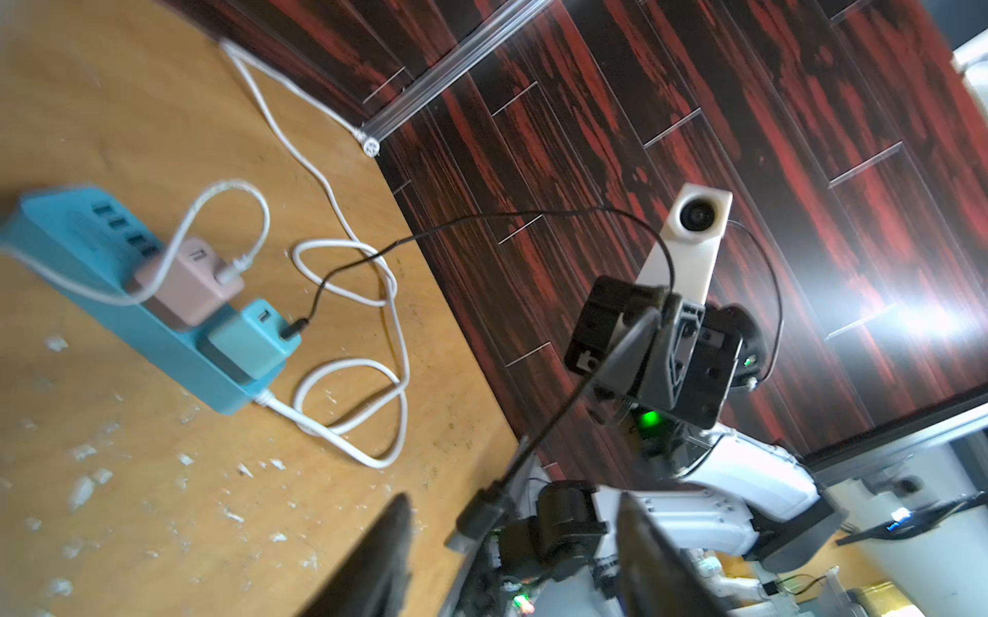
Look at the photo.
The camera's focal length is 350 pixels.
<question>Quick check: the blue power strip at pixel 94,255 or the teal charger at pixel 245,345, which is closer to the claw?</question>
<answer>the teal charger</answer>
